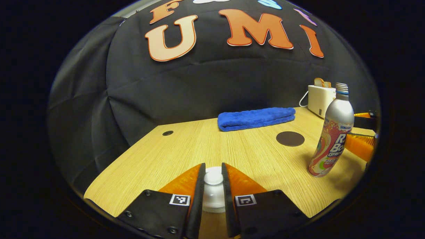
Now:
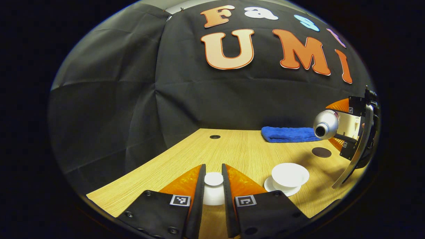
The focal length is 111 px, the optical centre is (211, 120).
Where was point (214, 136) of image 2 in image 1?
[168, 132]
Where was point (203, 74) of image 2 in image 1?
[147, 70]
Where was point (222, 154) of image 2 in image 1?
[167, 153]
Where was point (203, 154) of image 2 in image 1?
[148, 155]
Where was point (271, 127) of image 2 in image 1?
[228, 113]
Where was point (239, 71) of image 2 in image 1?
[183, 59]
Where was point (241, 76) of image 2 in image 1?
[186, 64]
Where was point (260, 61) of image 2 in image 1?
[204, 44]
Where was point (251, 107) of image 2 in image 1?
[201, 95]
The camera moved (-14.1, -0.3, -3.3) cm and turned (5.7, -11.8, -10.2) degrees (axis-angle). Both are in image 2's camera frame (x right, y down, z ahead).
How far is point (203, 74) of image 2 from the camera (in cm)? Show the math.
Match in image 1: (147, 70)
Lens distortion: too large to triangulate
Estimated depth ≈ 59.9 cm
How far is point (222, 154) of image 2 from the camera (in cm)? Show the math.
Match in image 1: (167, 153)
Lens distortion: too large to triangulate
Estimated depth ≈ 38.4 cm
